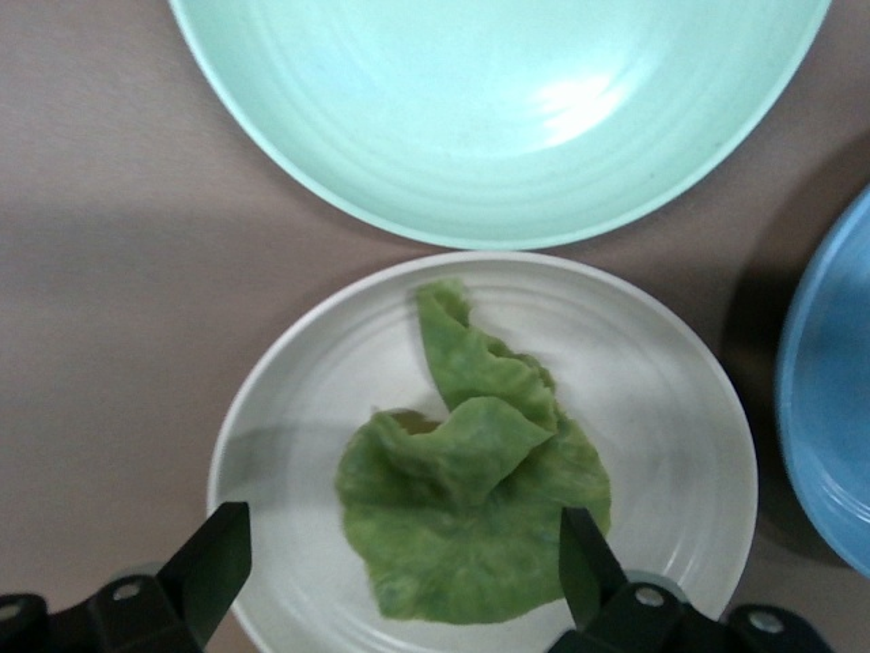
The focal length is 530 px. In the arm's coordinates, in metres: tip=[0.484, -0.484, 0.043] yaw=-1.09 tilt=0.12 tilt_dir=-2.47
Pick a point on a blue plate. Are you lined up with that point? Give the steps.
Blue plate: pixel (823, 366)
Spot straight below the gripper: (409, 479)
Gap right in the image: about 0.155 m
Gap up in the image: about 0.039 m
Image right, in the arm's axes = (cos(yaw), sin(yaw)) = (cos(-1.09), sin(-1.09)) = (0.462, -0.887)
Image up, in the arm's axes = (-sin(yaw), cos(yaw)) = (0.887, 0.462)
Move = gap right * image right + gap up * image up = 0.155 * (0.462, -0.887) + 0.039 * (0.887, 0.462) = (0.106, -0.119) m
Goal = tip + move = (0.484, -0.484) + (0.106, -0.119) = (0.590, -0.603) m
Distance to move = sqrt(0.106^2 + (-0.119)^2) = 0.159 m
Lined up (within 0.02 m)? 0.159 >= 0.02, so no
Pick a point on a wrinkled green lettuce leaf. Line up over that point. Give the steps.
Wrinkled green lettuce leaf: pixel (454, 502)
Spot straight below the gripper: (409, 479)
Gap right in the image: about 0.017 m
Gap up in the image: about -0.009 m
Image right, in the arm's axes = (cos(yaw), sin(yaw)) = (cos(-1.09), sin(-1.09)) = (0.462, -0.887)
Image up, in the arm's axes = (-sin(yaw), cos(yaw)) = (0.887, 0.462)
Move = gap right * image right + gap up * image up = 0.017 * (0.462, -0.887) + (-0.009) * (0.887, 0.462) = (0.000, -0.019) m
Goal = tip + move = (0.484, -0.484) + (0.000, -0.019) = (0.484, -0.503) m
Distance to move = sqrt(0.000^2 + (-0.019)^2) = 0.019 m
Lined up before moving (within 0.02 m)? 0.019 < 0.02, so yes
